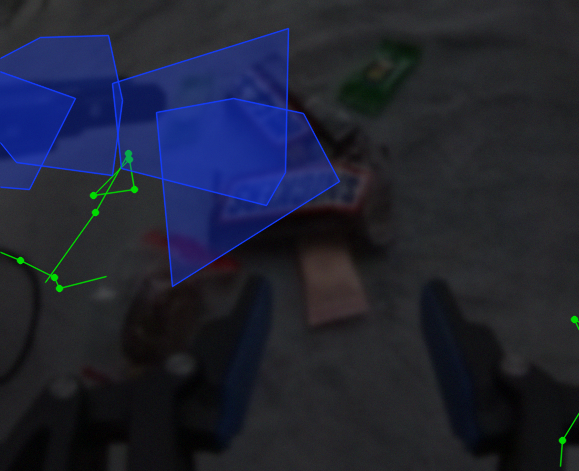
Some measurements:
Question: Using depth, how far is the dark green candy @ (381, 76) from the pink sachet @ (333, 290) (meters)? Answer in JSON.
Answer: {"answer_m": 0.106}

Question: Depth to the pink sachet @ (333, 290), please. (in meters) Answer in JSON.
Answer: {"answer_m": 0.151}

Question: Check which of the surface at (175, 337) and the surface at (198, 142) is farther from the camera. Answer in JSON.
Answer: {"answer": "surface at (198, 142)"}

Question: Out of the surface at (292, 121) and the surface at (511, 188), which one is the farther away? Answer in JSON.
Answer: {"answer": "surface at (292, 121)"}

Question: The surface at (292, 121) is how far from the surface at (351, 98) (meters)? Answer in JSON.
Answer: {"answer_m": 0.037}

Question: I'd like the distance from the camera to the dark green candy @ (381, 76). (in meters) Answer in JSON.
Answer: {"answer_m": 0.182}

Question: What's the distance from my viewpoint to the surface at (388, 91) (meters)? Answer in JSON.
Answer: {"answer_m": 0.179}

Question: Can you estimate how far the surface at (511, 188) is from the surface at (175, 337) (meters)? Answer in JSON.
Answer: {"answer_m": 0.148}

